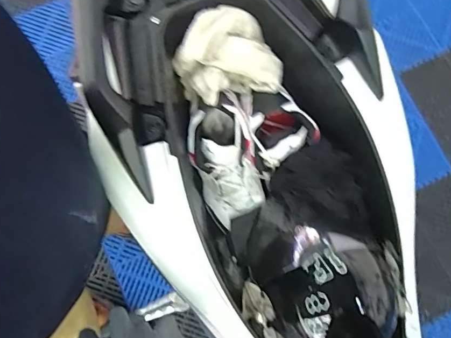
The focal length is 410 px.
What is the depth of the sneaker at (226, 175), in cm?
69.5
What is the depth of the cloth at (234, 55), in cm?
66.1
